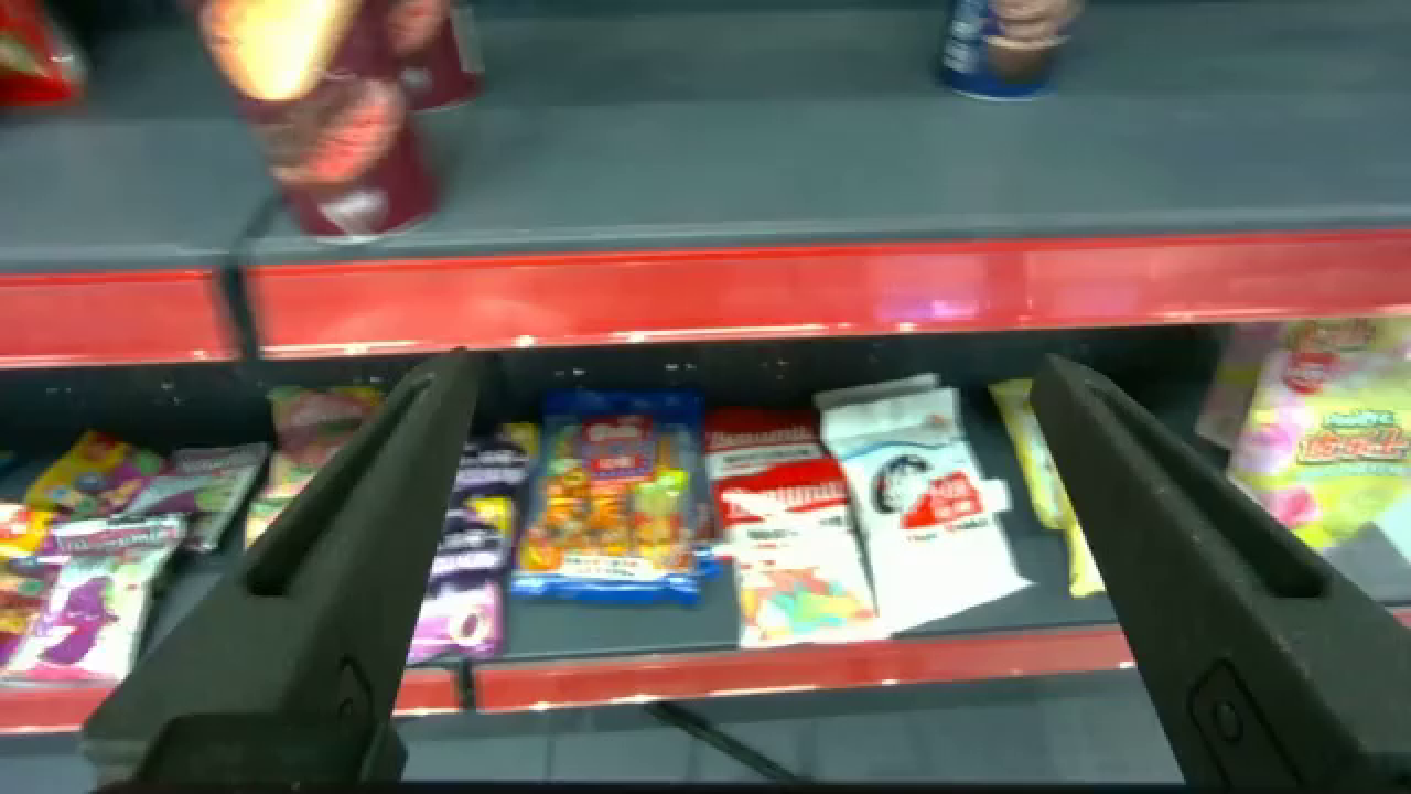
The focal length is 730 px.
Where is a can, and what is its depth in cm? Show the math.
Pixel: (300, 51)
Opposite edges: (251, 127), (401, 90)
Apparent size = √((401 - 251)² + (127 - 90)²) = 154 px
Actual size ≈ 6.0 cm
Depth = focal length × actual size / apparent size = 730 × 6.0 / 154 = 28.4 cm
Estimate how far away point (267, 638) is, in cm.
7.2
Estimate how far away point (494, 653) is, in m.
0.602
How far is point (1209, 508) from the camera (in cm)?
9.3
